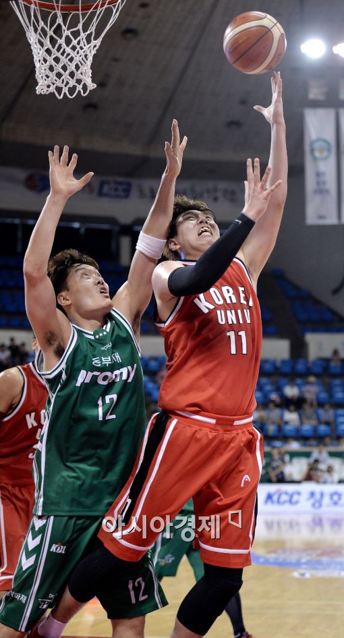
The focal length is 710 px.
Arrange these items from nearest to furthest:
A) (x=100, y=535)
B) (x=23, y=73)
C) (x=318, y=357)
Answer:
(x=100, y=535)
(x=23, y=73)
(x=318, y=357)

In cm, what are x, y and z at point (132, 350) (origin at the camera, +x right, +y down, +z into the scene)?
(-18, 14, 329)

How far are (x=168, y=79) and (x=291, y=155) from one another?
5.26 metres

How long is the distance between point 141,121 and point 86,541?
17299 mm

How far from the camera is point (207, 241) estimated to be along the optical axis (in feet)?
11.1

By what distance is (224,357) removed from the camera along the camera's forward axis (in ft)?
10.2

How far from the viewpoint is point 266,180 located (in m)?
3.13

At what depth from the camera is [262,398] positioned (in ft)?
55.3

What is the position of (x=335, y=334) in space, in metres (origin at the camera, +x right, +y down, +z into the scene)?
(4.76, 0.46, 20.72)

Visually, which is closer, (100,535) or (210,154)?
(100,535)

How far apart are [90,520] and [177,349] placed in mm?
825

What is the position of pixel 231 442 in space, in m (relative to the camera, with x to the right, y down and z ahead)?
(0.25, 0.52, 3.01)

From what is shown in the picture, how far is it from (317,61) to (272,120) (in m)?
15.1

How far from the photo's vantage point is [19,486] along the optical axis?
412 cm

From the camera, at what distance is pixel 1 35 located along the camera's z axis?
50.2 feet

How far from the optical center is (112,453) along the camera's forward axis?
3104 mm

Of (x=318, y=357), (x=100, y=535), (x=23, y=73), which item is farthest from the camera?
(x=318, y=357)

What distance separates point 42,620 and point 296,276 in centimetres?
2155

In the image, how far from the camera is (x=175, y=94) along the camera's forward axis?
60.0 ft

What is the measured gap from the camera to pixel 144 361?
17938 mm

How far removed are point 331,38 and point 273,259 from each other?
911cm

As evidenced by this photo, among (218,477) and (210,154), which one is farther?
(210,154)

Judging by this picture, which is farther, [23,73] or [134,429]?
[23,73]
